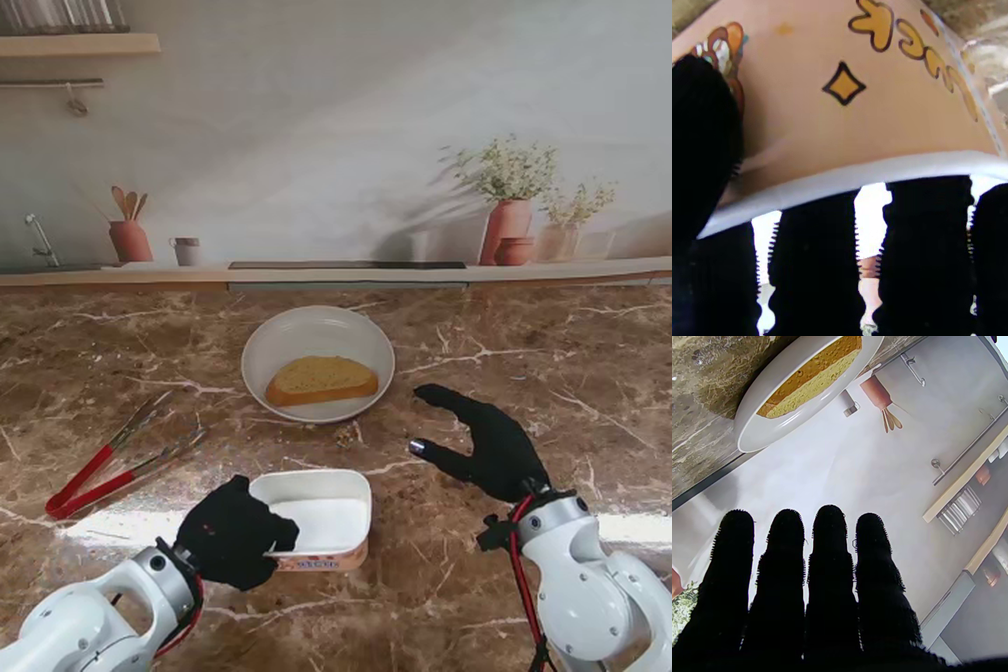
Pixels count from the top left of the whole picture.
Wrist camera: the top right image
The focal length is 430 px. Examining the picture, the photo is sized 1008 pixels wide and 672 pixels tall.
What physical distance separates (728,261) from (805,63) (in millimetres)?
57

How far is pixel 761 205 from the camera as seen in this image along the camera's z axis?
0.093 meters

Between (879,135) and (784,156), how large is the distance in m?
0.020

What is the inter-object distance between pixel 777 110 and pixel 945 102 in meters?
0.039

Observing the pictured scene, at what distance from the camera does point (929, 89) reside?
0.103 metres

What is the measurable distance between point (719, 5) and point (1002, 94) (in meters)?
0.124

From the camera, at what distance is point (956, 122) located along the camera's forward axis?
0.341 ft

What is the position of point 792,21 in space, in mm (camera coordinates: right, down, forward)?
(-12, -34, 103)

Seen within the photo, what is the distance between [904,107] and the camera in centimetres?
9.7

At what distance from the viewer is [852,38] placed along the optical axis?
0.331 feet

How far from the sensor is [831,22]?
0.102 m

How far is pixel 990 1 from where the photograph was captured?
132 mm

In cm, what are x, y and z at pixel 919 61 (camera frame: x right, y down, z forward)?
(1.8, -2.4, 10.5)

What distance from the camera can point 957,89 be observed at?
0.365 feet

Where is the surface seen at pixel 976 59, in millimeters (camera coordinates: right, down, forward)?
(48, -38, 164)

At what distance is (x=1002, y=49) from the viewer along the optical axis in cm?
15.7
